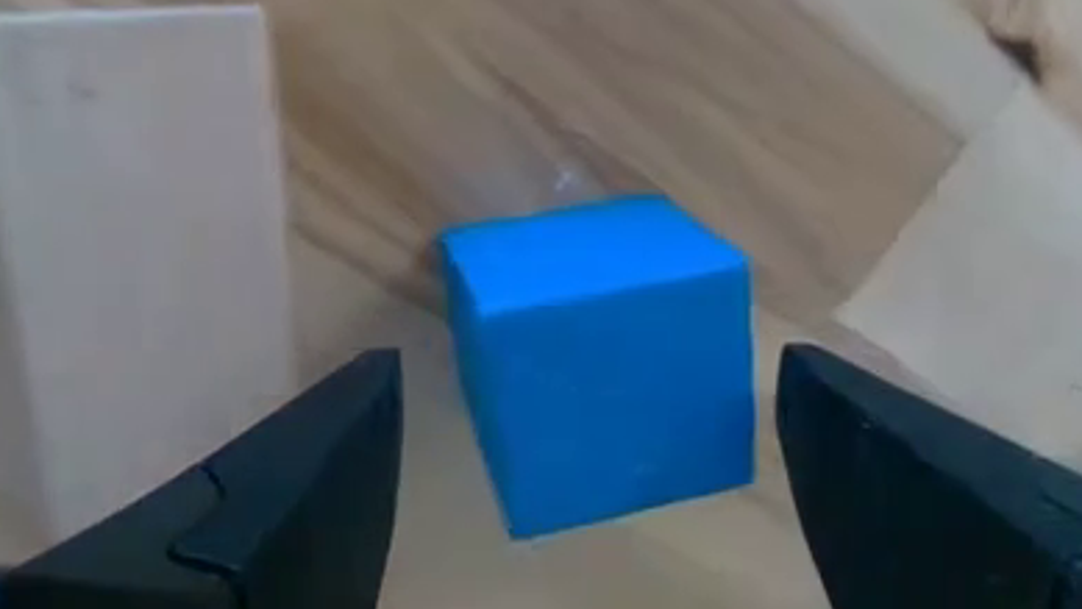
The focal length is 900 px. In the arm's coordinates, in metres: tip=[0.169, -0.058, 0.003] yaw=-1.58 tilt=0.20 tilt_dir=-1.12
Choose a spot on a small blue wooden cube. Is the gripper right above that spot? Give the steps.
Small blue wooden cube: pixel (602, 360)
Going straight down, the gripper lands at: (596, 384)
Gap right in the picture ≈ -0.002 m
Gap up in the picture ≈ 0.007 m
Picture right, in the arm's axes = (cos(yaw), sin(yaw)) = (cos(-1.58), sin(-1.58)) = (-0.009, -1.000)
Picture up, in the arm's axes = (-sin(yaw), cos(yaw)) = (1.000, -0.009)
Move = gap right × picture right + gap up × picture up = -0.002 × (-0.009, -1.000) + 0.007 × (1.000, -0.009) = (0.007, 0.002) m
Target = tip + move = (0.169, -0.058) + (0.007, 0.002) = (0.176, -0.056) m
Distance to move = √(0.007² + 0.002²) = 0.007 m
Lined up (within 0.02 m)? 0.007 < 0.02, so yes
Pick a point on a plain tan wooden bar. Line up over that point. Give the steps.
Plain tan wooden bar: pixel (123, 229)
Going straight down, the gripper lands at: (596, 384)
Gap right in the picture ≈ -0.054 m
Gap up in the picture ≈ 0.021 m
Picture right, in the arm's axes = (cos(yaw), sin(yaw)) = (cos(-1.58), sin(-1.58)) = (-0.009, -1.000)
Picture up, in the arm's axes = (-sin(yaw), cos(yaw)) = (1.000, -0.009)
Move = gap right × picture right + gap up × picture up = -0.054 × (-0.009, -1.000) + 0.021 × (1.000, -0.009) = (0.021, 0.054) m
Target = tip + move = (0.169, -0.058) + (0.021, 0.054) = (0.190, -0.004) m
Distance to move = √(0.021² + 0.054²) = 0.058 m
Lined up to begin with (within 0.02 m)? 0.058 ≥ 0.02, so no
